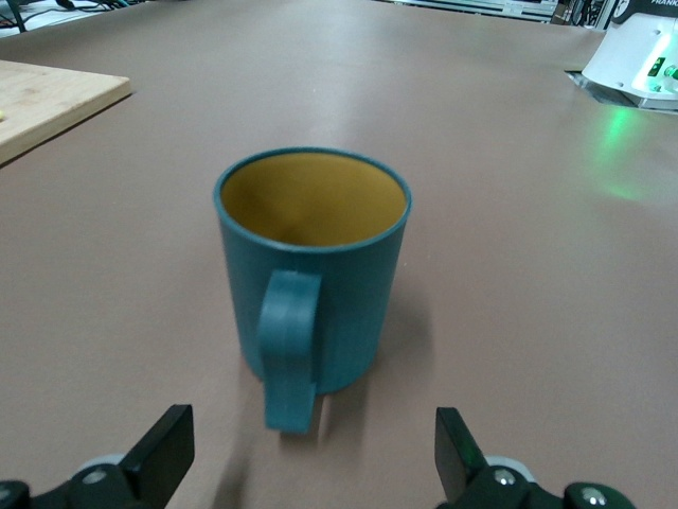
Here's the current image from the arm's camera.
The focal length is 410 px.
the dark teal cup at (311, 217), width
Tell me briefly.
71 millimetres
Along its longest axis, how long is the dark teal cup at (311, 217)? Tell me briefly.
119 millimetres end to end.
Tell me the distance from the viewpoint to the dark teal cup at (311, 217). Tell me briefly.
Roughly 216 millimetres.
